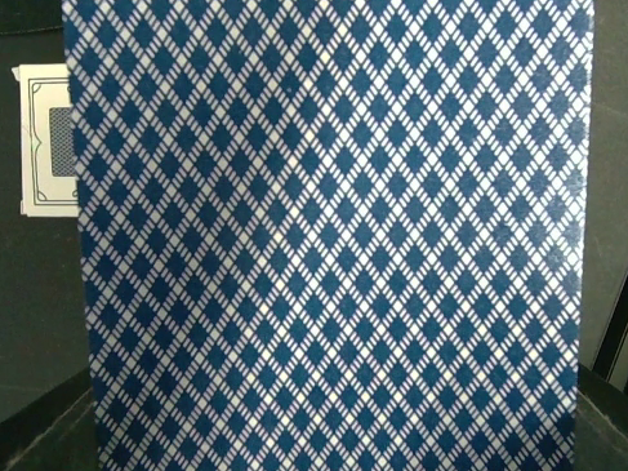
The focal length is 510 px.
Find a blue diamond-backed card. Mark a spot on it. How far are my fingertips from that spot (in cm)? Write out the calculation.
Where the fingertips would meet: pixel (334, 355), depth ≈ 9.6 cm
Blue diamond-backed card: pixel (330, 203), depth ≈ 6.3 cm
Ahead = object depth - fingertip depth = 6.3 - 9.6 = -3.3 cm
Right of the fingertips ≈ -0.1 cm
Down from the fingertips ≈ -3.0 cm
Distance = sqrt(ahead^2 + right^2 + down^2) = sqrt((-3.3)^2 + (-0.1)^2 + (-3.0)^2) = 4.5 cm
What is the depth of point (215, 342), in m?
0.065
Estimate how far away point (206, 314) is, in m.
0.065
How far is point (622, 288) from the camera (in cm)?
22.1
